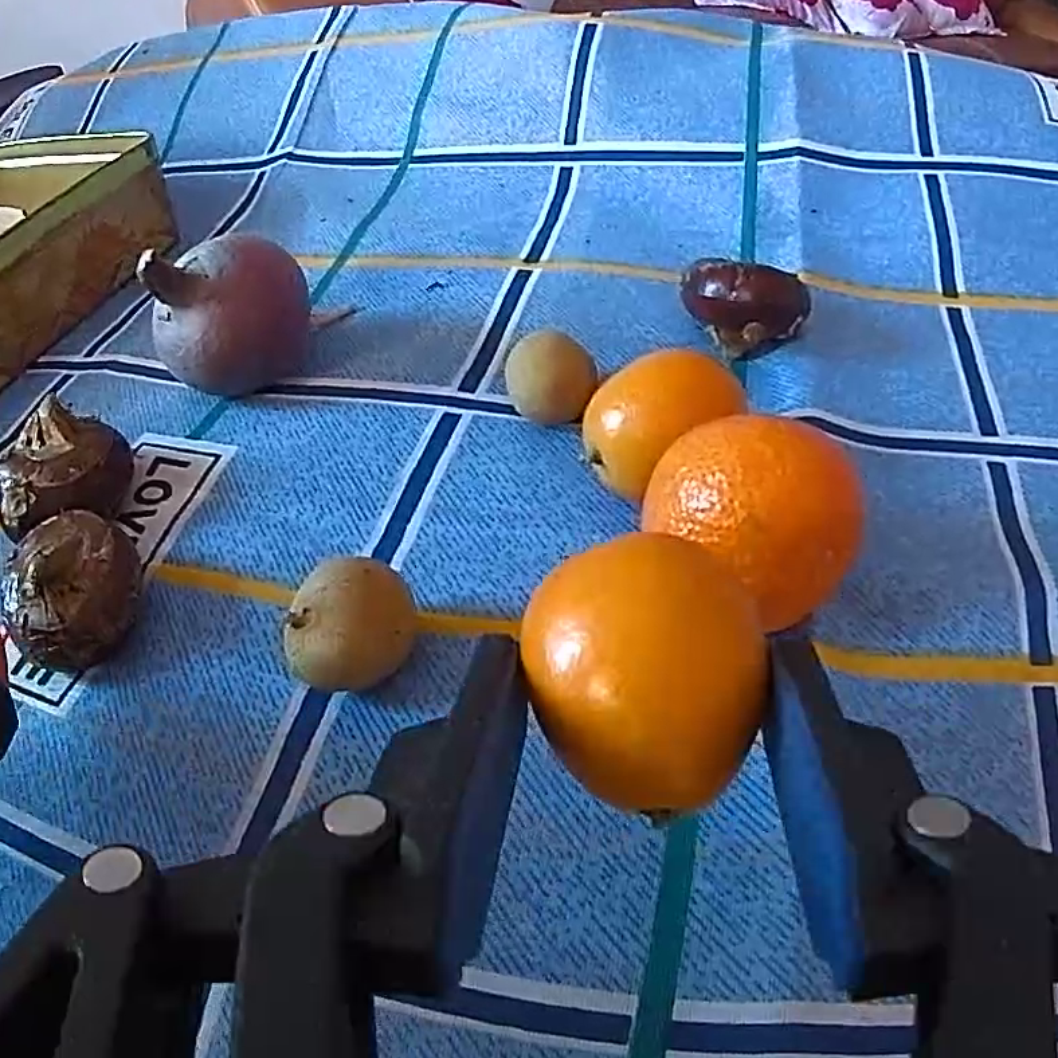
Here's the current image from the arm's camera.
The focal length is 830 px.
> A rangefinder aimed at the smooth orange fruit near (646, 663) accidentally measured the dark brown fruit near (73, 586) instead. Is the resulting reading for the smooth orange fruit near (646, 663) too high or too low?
too high
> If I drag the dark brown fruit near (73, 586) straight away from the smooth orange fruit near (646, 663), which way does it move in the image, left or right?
left
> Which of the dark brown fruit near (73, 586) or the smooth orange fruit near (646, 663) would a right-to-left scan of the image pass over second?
the dark brown fruit
